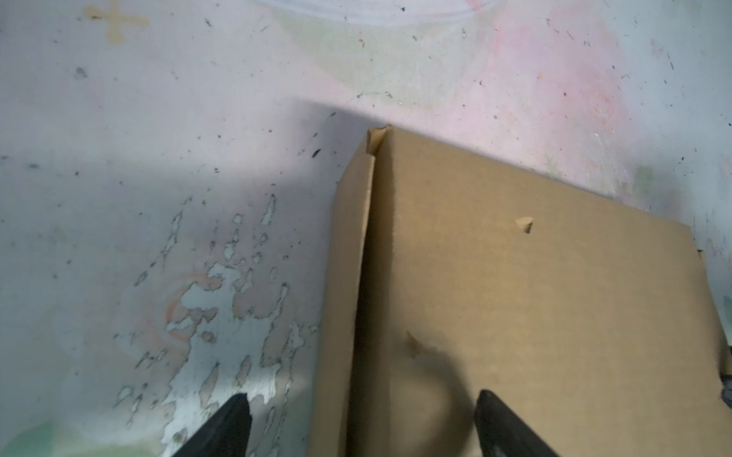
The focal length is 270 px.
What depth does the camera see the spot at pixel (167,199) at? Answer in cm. That's 13 centimetres.
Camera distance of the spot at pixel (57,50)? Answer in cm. Depth: 12 centimetres.
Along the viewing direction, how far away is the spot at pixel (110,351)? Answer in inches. The spot at pixel (110,351) sits about 4 inches away.
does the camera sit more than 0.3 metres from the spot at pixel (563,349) Nope
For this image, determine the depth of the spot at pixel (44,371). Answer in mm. About 104 millimetres.
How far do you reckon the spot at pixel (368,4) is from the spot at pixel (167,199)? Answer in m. Around 0.17 metres, point to point.
